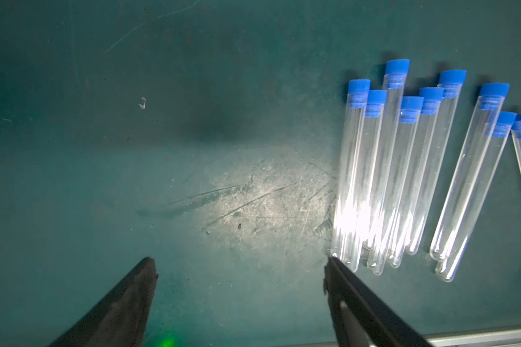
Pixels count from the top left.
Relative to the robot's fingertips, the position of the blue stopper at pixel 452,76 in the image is higher.
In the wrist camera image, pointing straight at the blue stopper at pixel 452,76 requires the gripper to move up.
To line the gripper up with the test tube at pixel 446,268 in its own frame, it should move 20.8 cm to the right and 10.1 cm down.
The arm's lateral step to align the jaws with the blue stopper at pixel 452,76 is 17.2 cm to the right.
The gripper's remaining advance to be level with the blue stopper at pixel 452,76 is 11.4 cm.
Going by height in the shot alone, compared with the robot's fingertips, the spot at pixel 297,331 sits lower.
